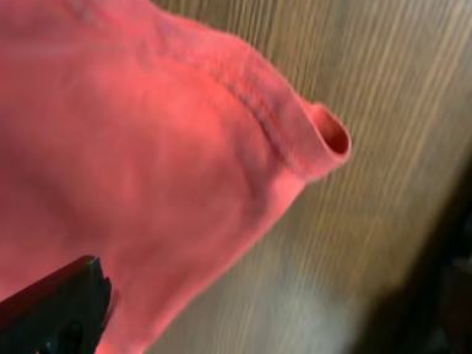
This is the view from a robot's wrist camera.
If you want to line up with the T-shirt at pixel (99,132), is it a left or a right move?
Left.

fingertips to the T-shirt at pixel (99,132), forward component along the approach axis only? Report lengths in centimetres. Round it.
7cm.

